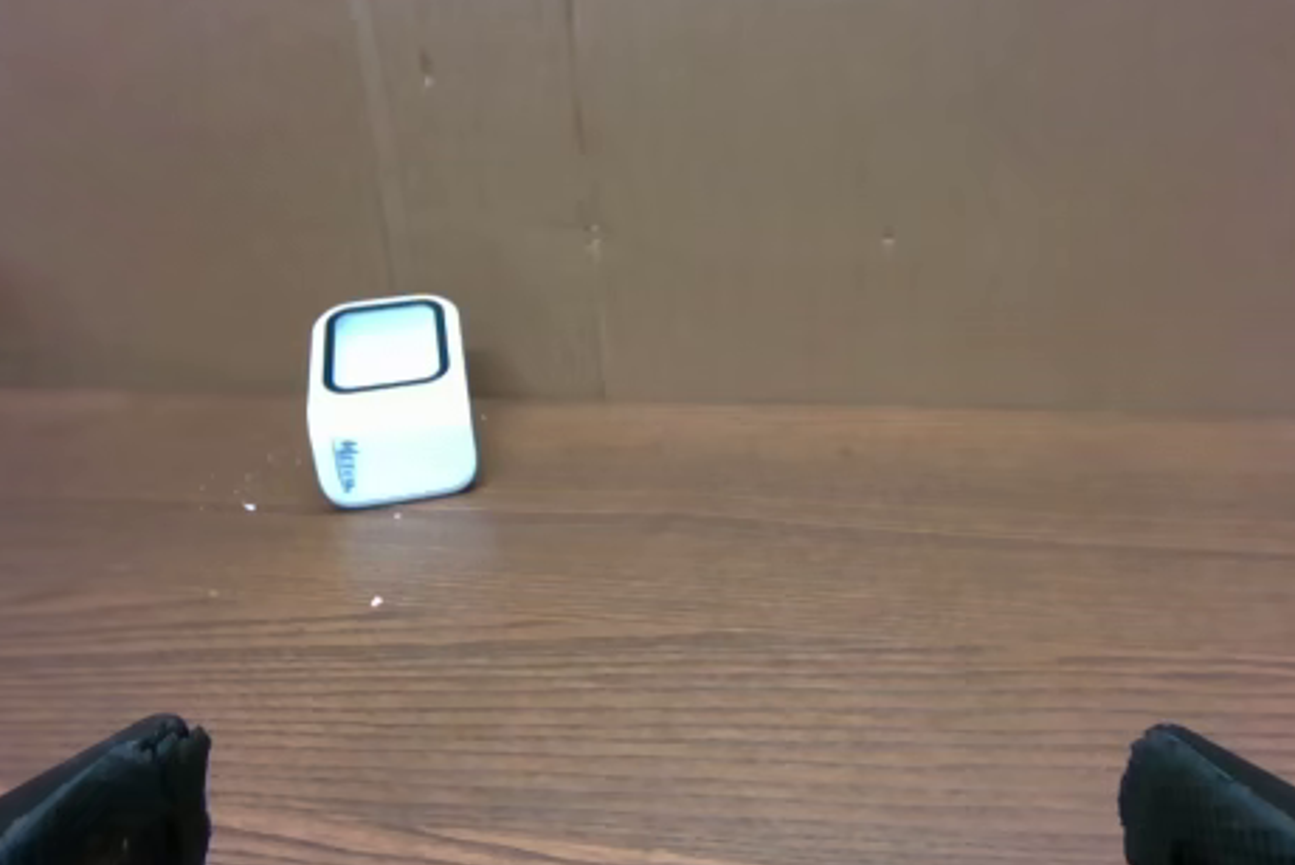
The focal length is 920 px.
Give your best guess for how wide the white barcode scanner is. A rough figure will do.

86 millimetres

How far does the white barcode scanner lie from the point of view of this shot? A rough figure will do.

509 millimetres

